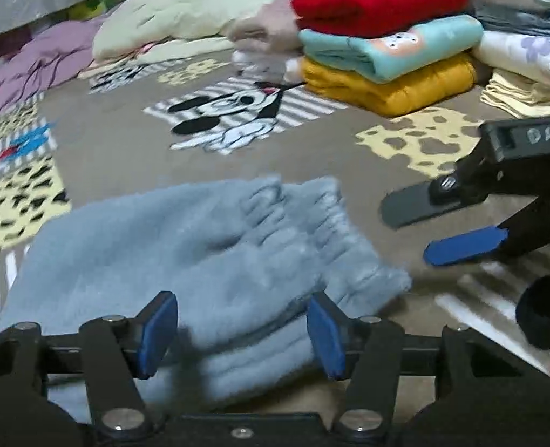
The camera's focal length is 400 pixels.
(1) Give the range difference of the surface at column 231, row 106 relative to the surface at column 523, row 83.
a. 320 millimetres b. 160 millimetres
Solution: b
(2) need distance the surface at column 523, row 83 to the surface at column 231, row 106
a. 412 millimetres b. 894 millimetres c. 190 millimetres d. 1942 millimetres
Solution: a
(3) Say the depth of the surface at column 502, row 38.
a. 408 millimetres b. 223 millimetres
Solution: a
